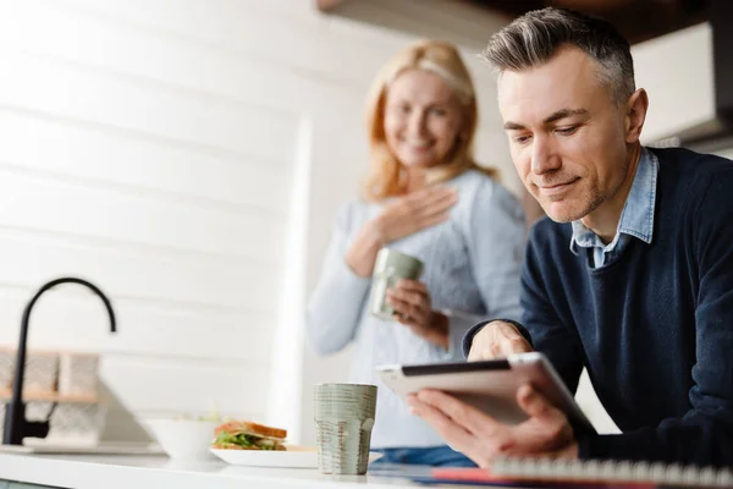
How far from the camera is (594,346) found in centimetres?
119

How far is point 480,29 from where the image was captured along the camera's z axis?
3.30m

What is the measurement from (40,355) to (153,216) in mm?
590

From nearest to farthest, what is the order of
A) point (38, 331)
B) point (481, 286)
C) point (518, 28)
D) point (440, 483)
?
point (440, 483) → point (518, 28) → point (481, 286) → point (38, 331)

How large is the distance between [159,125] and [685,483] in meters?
2.28

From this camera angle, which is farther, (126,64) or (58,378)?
(126,64)

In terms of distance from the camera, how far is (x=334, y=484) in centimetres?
71

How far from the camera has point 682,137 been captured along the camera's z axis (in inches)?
101

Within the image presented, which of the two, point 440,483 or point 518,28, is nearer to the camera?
point 440,483

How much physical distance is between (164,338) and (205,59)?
88cm

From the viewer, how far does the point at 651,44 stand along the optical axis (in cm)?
274

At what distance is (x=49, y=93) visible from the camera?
246 centimetres

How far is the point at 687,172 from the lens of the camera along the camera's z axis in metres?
1.07

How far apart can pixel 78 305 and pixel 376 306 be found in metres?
1.08

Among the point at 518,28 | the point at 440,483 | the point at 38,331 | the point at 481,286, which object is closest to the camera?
the point at 440,483

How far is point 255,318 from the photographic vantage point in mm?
2773

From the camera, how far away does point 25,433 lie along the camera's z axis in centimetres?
174

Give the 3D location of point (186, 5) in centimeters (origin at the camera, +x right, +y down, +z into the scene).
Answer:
(-56, -75, 272)

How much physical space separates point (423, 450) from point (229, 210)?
1.27m

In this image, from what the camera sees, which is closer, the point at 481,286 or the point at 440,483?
the point at 440,483

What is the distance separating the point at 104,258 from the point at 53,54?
1.96 feet

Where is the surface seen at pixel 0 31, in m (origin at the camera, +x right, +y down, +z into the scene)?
(-1.01, -0.59, 2.40)

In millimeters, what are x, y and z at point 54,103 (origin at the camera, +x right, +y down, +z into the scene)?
(-887, -401, 2469)
